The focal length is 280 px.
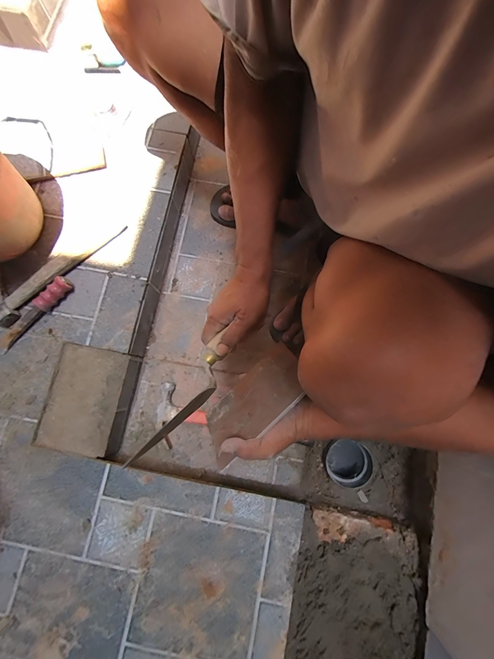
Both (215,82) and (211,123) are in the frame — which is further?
(211,123)

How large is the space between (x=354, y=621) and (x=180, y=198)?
34.96 inches

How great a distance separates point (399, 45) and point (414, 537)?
668 millimetres

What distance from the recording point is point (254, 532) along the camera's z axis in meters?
0.49

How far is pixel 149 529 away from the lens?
48.6 cm

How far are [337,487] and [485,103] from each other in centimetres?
63.4

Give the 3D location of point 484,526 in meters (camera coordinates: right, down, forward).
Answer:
(0.316, 0.261, 0.375)

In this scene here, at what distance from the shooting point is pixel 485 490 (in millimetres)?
387

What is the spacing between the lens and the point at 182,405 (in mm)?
598

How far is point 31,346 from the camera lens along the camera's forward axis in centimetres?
54.2

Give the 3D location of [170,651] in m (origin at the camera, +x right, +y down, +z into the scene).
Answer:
(-0.122, 0.517, 0.454)

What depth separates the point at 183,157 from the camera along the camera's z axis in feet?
2.10

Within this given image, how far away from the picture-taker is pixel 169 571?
476 millimetres

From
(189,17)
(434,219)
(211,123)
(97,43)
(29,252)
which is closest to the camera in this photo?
(434,219)

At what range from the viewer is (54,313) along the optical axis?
0.55 metres

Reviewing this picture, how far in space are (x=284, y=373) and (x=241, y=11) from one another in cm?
40.1

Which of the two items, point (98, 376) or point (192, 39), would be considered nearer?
point (192, 39)

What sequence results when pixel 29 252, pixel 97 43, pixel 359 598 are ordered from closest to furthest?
pixel 359 598, pixel 29 252, pixel 97 43

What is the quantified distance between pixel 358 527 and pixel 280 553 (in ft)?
0.50

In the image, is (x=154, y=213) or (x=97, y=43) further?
(x=97, y=43)

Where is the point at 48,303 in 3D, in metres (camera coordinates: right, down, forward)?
(-0.375, -0.048, 0.535)

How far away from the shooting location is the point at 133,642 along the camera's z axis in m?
0.46

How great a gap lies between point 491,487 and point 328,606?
33.9 cm
